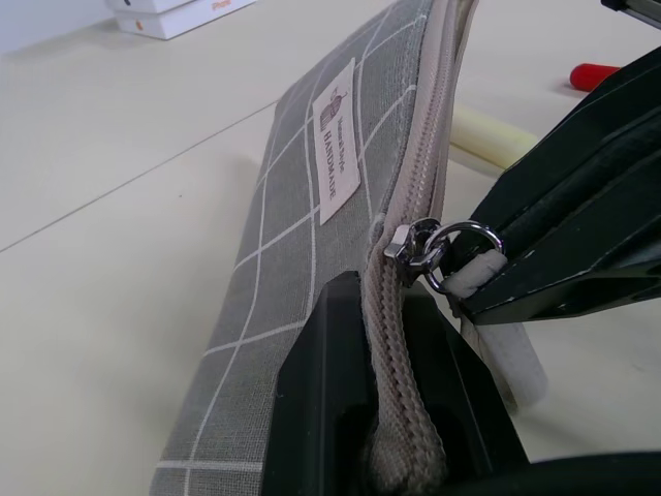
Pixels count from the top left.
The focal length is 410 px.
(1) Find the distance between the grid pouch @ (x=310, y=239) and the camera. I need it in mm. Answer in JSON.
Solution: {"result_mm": 128}
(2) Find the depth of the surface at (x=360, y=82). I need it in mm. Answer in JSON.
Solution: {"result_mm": 137}
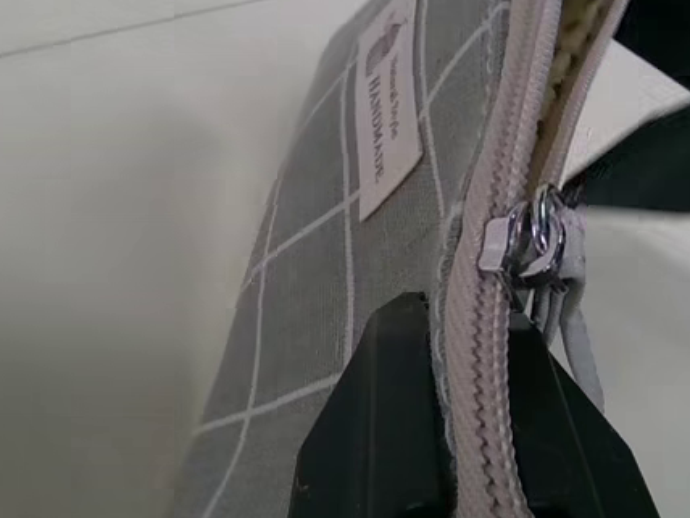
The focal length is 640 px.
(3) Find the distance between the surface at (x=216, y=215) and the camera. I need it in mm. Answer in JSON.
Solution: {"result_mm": 216}
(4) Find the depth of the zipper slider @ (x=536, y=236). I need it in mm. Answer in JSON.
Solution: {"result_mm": 73}
